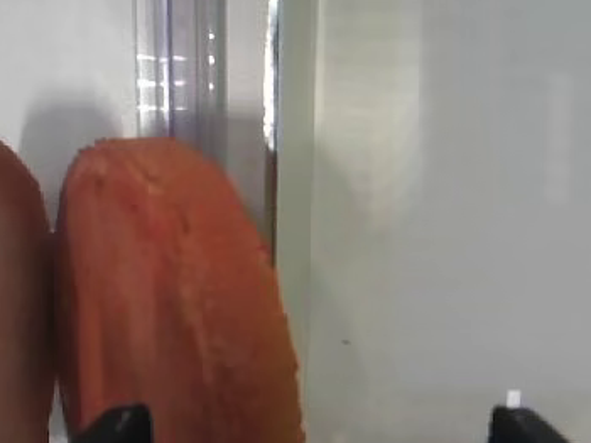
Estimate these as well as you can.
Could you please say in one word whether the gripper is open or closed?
Open
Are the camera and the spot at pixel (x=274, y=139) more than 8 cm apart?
yes
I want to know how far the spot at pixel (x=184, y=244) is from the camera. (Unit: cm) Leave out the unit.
13.5
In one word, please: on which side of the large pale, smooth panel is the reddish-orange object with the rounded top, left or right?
Left
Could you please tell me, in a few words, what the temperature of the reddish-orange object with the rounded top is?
Sorry, the photo can't show that.
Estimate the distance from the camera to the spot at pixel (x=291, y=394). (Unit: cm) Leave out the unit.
13.2
